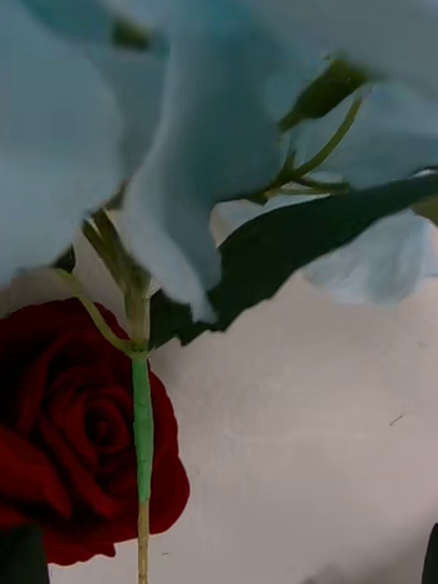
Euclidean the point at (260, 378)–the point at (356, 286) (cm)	4.9
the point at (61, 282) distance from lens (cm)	16.7
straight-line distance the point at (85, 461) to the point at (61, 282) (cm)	6.0
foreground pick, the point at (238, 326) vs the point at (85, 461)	point at (85, 461)
